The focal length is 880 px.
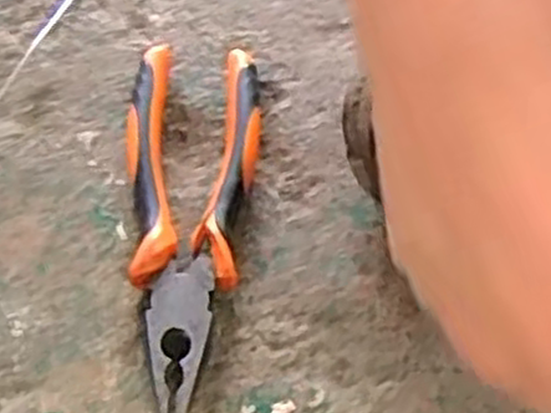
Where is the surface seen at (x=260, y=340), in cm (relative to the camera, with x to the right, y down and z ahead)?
(-0.7, 6.3, 41.5)

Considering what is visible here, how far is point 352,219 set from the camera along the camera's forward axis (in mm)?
446

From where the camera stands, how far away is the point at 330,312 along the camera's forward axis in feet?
1.384

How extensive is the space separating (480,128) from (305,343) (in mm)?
280

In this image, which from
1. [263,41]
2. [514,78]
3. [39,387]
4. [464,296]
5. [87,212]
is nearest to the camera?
[514,78]

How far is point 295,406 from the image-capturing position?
0.402 m

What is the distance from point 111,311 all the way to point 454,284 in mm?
276

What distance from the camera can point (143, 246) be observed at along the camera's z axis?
1.334ft

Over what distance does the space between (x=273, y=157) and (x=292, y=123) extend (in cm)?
2.3

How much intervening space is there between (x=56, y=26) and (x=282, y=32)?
12.6 cm

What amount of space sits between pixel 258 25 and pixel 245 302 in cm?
16.5

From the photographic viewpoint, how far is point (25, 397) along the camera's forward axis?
0.397 meters

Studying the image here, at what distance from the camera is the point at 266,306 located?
1.384ft

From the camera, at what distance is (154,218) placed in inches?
16.33

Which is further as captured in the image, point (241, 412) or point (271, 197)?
point (271, 197)

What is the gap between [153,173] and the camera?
1.390 feet

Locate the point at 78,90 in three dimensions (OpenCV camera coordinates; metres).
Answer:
(-0.105, -0.062, 0.471)

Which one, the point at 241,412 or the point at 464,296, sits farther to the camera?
the point at 241,412

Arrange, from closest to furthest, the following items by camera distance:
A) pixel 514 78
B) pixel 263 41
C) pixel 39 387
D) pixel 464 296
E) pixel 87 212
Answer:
1. pixel 514 78
2. pixel 464 296
3. pixel 39 387
4. pixel 87 212
5. pixel 263 41

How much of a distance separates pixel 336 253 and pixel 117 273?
108mm

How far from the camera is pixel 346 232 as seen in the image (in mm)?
442

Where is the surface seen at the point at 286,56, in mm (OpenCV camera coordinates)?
(6, -83, 487)

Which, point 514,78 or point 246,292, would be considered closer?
point 514,78
